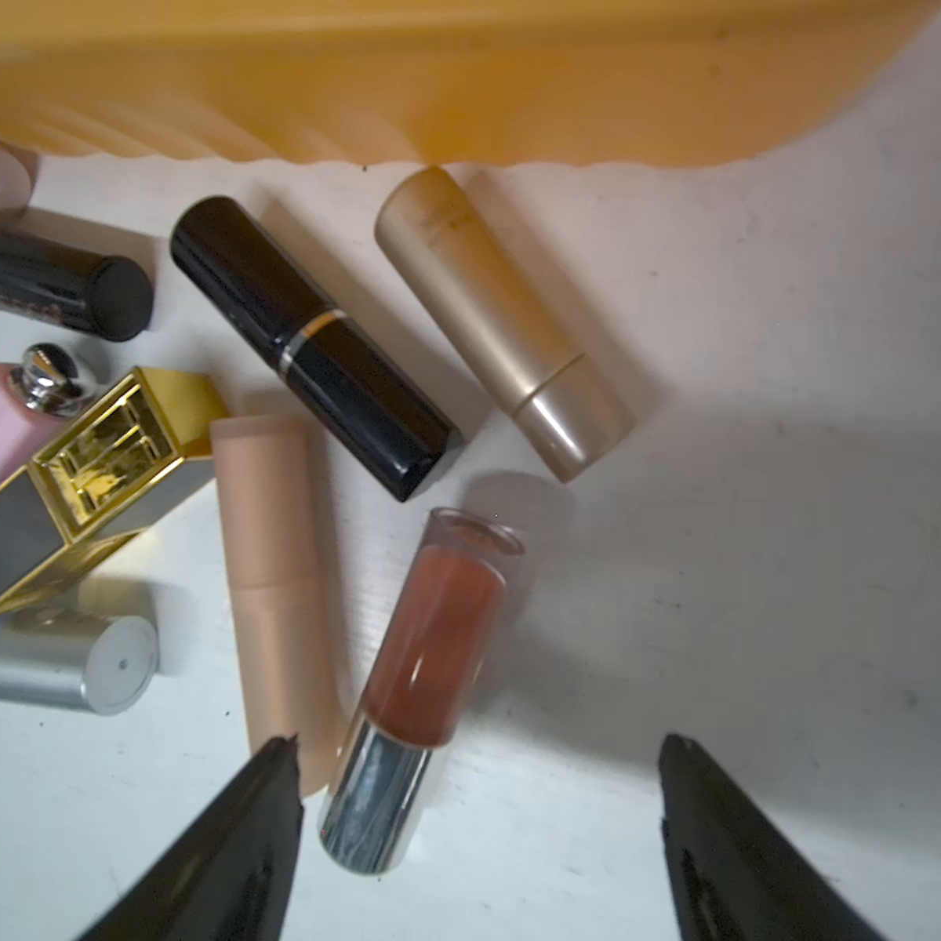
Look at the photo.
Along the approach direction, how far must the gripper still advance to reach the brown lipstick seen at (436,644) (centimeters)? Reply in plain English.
For the fingertips to be even with the brown lipstick seen at (436,644), the arm must advance 1.9 cm.

